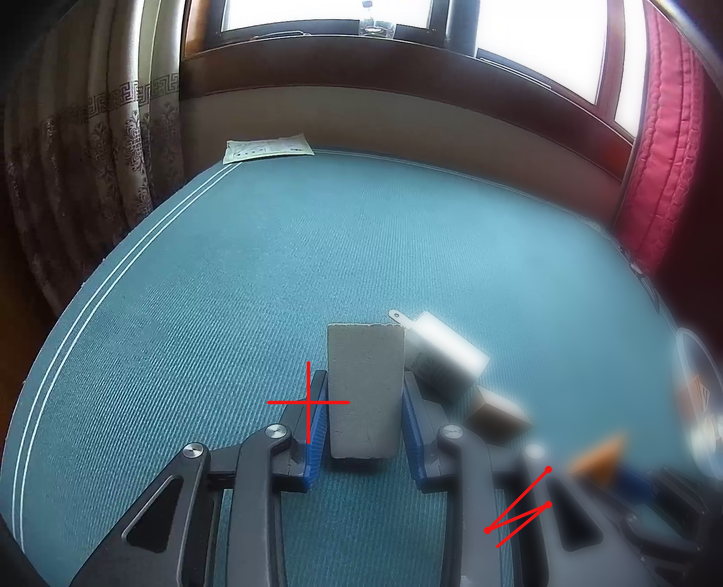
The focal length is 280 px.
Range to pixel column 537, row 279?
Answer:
234 mm
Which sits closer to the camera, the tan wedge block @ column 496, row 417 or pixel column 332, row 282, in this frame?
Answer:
the tan wedge block @ column 496, row 417
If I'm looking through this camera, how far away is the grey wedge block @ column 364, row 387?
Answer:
103 mm
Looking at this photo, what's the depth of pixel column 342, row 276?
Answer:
199 mm
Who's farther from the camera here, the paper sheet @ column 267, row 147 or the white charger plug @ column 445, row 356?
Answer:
the paper sheet
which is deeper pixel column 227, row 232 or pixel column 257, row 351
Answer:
pixel column 227, row 232
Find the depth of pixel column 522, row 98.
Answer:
359 mm
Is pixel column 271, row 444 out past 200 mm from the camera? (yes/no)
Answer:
no
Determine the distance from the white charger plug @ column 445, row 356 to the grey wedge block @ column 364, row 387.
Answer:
45 mm
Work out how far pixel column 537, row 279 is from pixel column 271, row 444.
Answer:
267 mm
